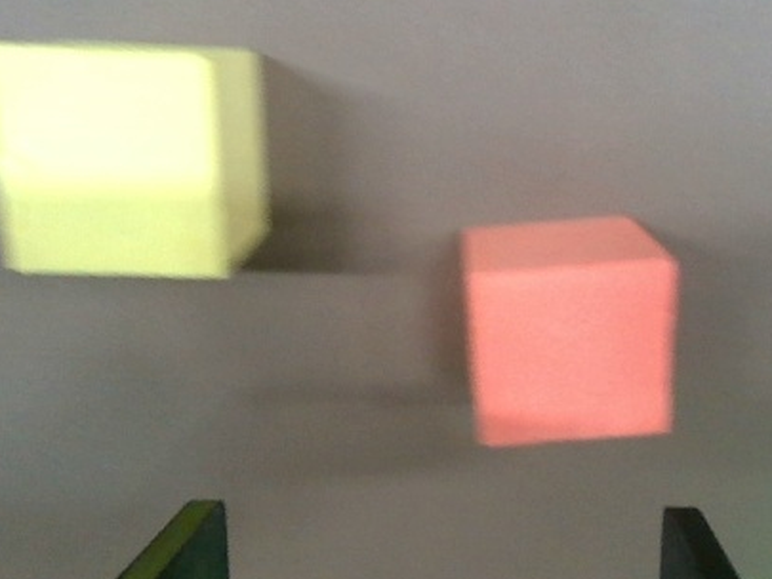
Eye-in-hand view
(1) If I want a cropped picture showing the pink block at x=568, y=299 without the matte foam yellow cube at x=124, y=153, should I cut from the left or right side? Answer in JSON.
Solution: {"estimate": "left"}
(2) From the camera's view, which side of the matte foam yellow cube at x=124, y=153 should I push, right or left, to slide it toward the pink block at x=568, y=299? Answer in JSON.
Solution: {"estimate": "left"}
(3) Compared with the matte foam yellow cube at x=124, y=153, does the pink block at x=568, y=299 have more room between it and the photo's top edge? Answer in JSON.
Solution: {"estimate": "yes"}
